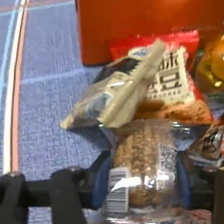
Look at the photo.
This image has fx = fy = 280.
- What's the distance from my viewpoint to the spot at pixel 145,16, in centimetres? Just the number.
= 23.7
- Compared with the open orange box at 194,0, is the spot at pixel 151,169 closer to the camera?
= Yep
- Looking at this photo, what's the depth of the spot at pixel 107,26, in centimetres? Just the number.
= 24.1
- Give me the depth of the spot at pixel 106,43. Measure in centimetres. Just the number.
= 25.5
